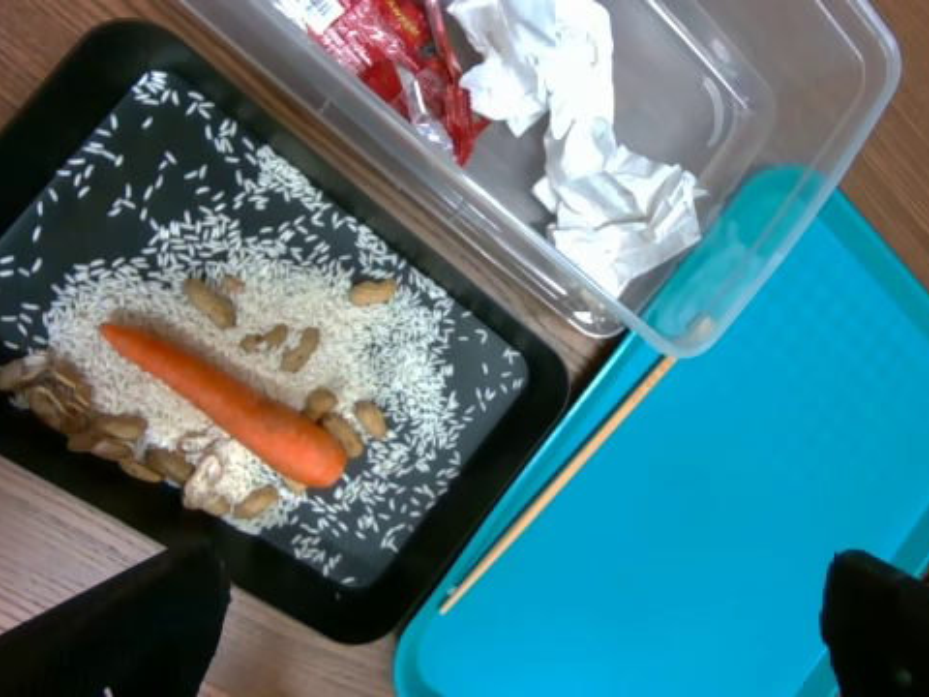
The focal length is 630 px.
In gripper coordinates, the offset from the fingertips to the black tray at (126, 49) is 0.181 m left, 0.071 m up and 0.241 m forward.
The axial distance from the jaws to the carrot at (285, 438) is 0.185 m.
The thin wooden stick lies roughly 0.289 m from the fingertips.
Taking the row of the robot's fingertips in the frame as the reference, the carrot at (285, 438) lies above it.
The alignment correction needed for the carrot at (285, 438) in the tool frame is 0.118 m left and 0.102 m down.
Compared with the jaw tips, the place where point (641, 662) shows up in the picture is lower.
